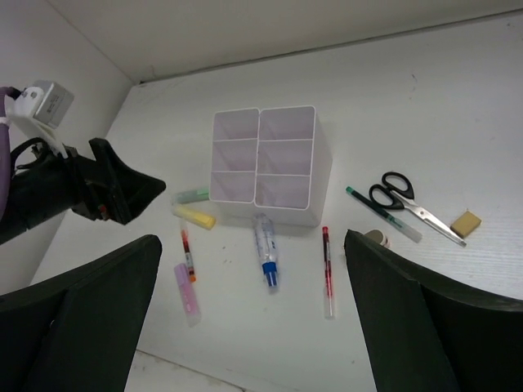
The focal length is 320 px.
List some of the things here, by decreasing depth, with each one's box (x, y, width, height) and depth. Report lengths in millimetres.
- green marker: [172, 188, 37, 16]; 669 mm
- red pen: [180, 219, 16, 64]; 665 mm
- yellow highlighter: [172, 204, 44, 26]; 626 mm
- white compartment organizer: [210, 106, 122, 120]; 574 mm
- purple highlighter: [174, 263, 27, 64]; 563 mm
- blue glue bottle: [253, 214, 25, 78]; 542 mm
- black-handled scissors: [369, 172, 98, 75]; 500 mm
- red pen: [322, 226, 12, 92]; 477 mm
- green marker: [346, 186, 76, 57]; 466 mm
- tan eraser: [450, 211, 31, 27]; 439 mm

